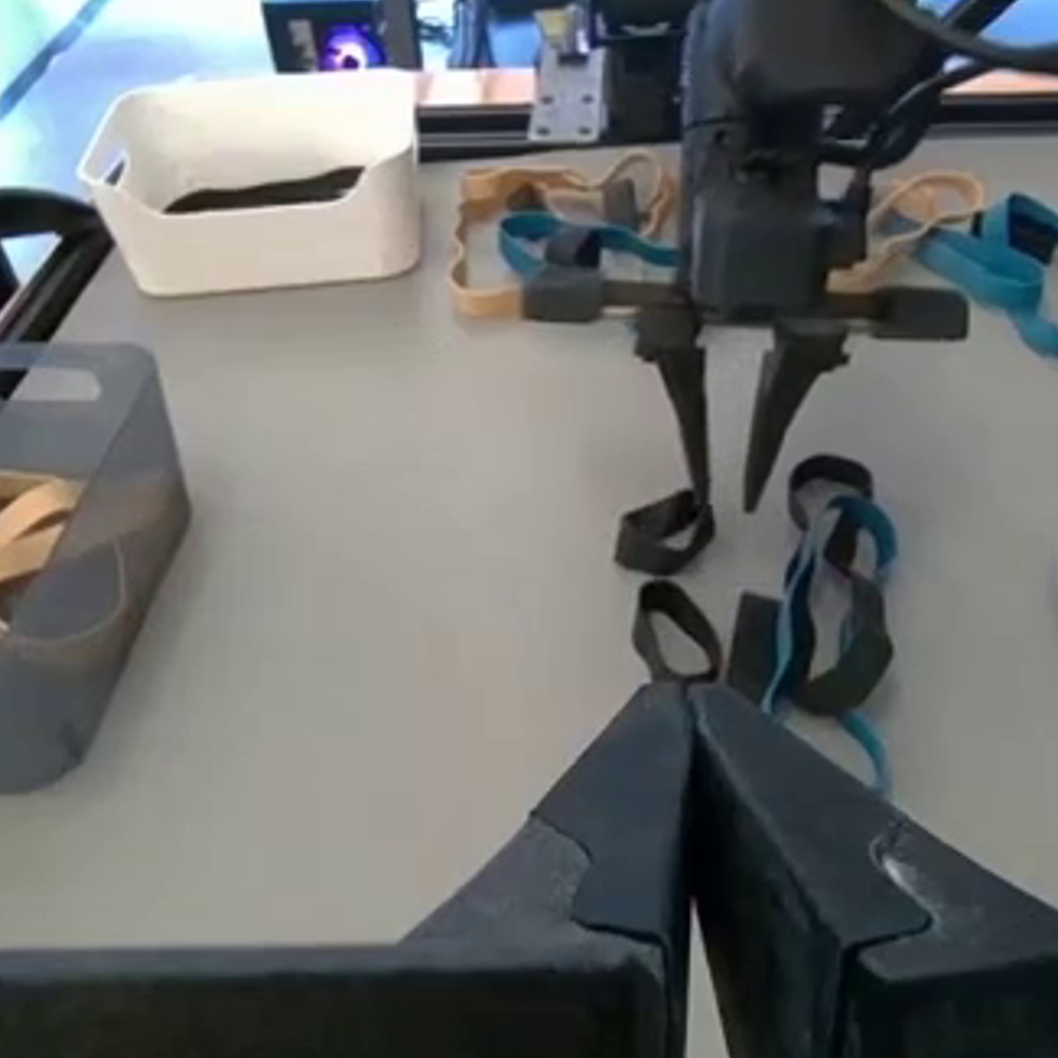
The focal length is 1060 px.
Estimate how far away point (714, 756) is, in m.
0.088
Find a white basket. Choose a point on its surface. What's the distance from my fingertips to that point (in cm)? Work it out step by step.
Where the fingertips would meet: pixel (683, 738), depth: about 11.0 cm
White basket: pixel (209, 135), depth: about 72.0 cm
Forward = object depth - fingertip depth = 72.0 - 11.0 = 61.0 cm
Right of the fingertips: about -26.8 cm
Down from the fingertips: about -30.7 cm
Straight-line distance = sqrt(forward^2 + right^2 + down^2) = sqrt(61.0^2 + (-26.8)^2 + (-30.7)^2) = 73.4 cm
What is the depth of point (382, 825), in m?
0.389
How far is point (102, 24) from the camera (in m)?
3.409
